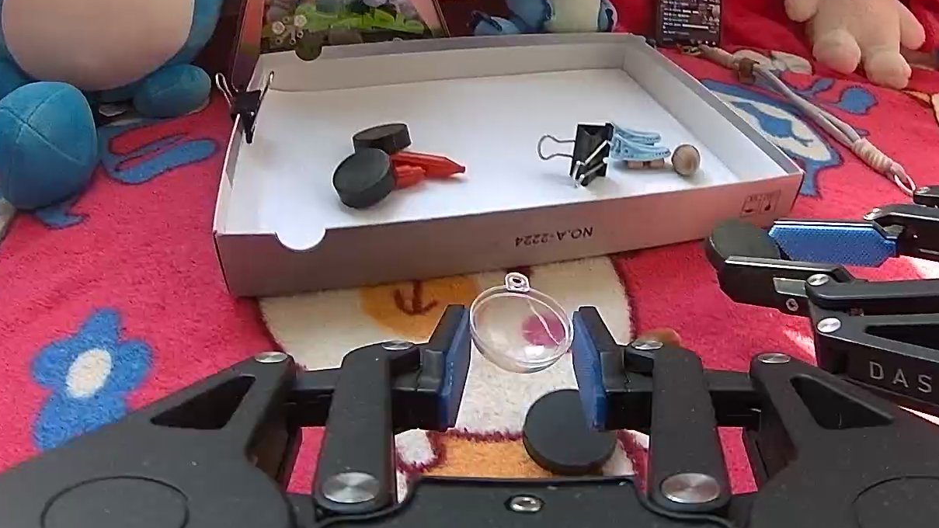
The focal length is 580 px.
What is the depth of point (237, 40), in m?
0.387
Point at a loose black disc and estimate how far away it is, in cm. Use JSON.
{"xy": [572, 432], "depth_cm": 18.3}
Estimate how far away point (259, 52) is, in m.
0.404
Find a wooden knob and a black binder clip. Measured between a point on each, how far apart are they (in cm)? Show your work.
Wooden knob: pixel (686, 158), depth ≈ 34.2 cm
Black binder clip: pixel (587, 153), depth ≈ 32.0 cm
Offset in the image plane ≈ 6.3 cm
Depth offset = 34.2 − 32.0 = 2.2 cm
Total distance = √(offset in the image plane² + depth offset²) = √(6.3² + 2.2²) = 6.7 cm
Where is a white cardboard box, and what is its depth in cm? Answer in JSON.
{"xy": [451, 238], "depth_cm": 24.1}
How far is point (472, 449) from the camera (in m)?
0.182
